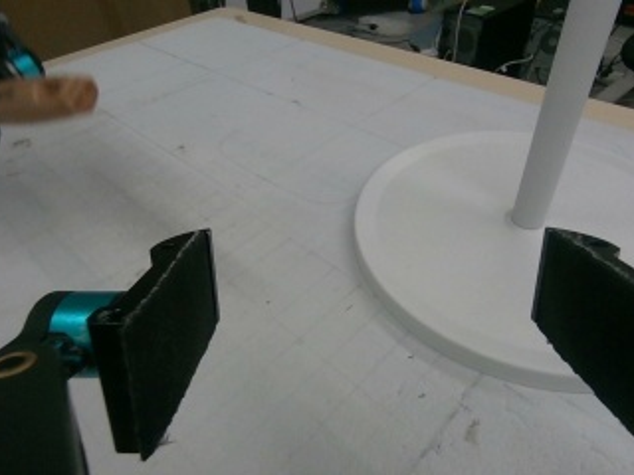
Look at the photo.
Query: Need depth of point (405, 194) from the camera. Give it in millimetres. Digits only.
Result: 276
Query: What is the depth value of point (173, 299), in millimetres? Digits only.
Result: 82
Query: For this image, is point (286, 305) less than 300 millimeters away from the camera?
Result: Yes.
